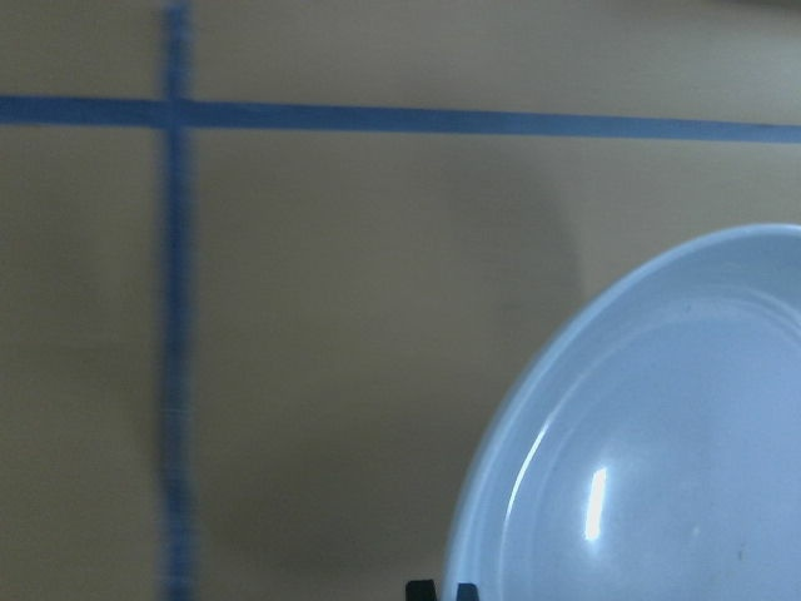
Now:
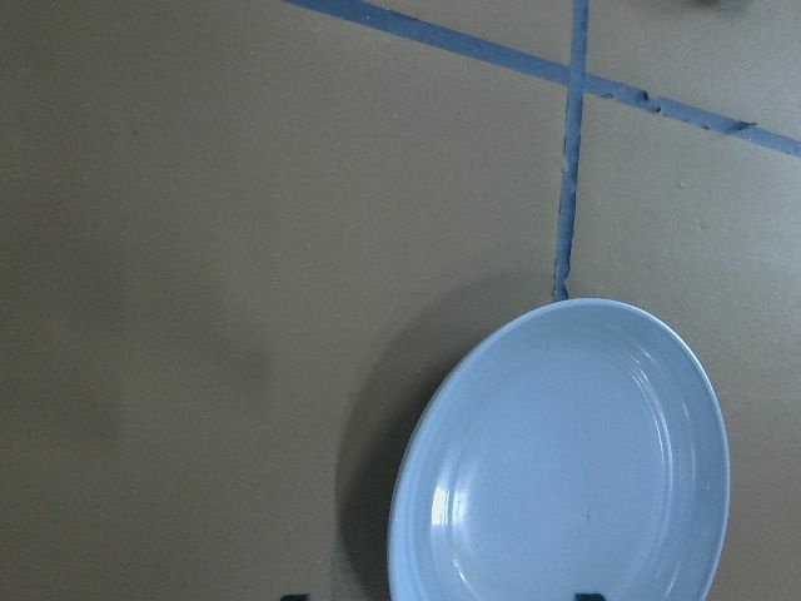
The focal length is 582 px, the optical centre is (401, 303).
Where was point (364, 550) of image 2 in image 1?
out of view
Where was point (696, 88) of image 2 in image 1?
out of view
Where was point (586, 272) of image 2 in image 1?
out of view
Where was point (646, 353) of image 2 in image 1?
out of view
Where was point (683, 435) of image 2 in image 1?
out of view
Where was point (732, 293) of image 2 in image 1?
out of view
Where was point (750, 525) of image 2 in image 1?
out of view
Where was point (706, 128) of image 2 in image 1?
out of view
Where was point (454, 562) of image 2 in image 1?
out of view
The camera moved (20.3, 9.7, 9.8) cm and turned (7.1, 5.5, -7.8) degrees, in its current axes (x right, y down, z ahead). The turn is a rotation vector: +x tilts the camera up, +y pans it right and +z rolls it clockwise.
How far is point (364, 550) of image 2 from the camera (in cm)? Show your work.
In image 1: out of view, so can't triangulate
Estimated depth ≈ 24.9 cm
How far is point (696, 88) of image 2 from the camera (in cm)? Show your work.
In image 1: out of view, so can't triangulate
Estimated depth ≈ 33.1 cm
